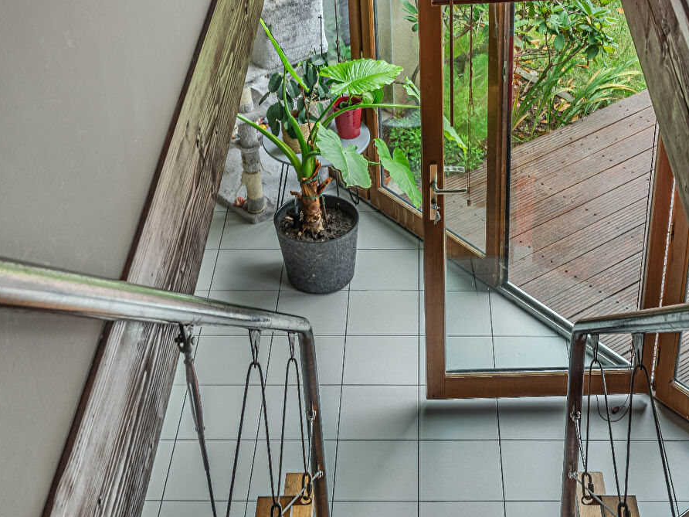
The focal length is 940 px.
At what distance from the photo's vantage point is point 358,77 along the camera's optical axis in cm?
384

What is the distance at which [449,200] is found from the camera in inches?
142

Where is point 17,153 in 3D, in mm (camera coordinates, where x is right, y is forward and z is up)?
(-360, 1088, 118)

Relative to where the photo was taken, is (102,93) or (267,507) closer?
(102,93)

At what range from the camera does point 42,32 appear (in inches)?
45.8

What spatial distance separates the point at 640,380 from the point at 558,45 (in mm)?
1410

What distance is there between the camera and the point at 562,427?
12.4 feet

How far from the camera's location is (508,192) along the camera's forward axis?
3570 millimetres

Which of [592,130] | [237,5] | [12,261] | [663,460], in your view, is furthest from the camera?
[592,130]

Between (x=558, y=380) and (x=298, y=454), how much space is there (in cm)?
109

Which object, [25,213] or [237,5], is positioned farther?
[237,5]

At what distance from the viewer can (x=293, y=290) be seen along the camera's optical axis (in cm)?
455

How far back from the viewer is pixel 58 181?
1202 mm

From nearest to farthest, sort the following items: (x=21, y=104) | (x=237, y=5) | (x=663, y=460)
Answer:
1. (x=21, y=104)
2. (x=663, y=460)
3. (x=237, y=5)

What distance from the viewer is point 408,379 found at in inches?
160

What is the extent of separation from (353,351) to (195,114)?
2424 mm

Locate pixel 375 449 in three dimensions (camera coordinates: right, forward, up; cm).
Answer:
(12, 375, -75)

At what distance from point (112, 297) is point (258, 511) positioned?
58.0 inches

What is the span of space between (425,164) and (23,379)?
2541mm

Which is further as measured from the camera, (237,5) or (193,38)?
(237,5)

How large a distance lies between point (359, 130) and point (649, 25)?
104 inches

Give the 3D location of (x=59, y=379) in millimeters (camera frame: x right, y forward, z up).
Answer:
(-342, 1191, -145)

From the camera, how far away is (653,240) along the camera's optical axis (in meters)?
3.41
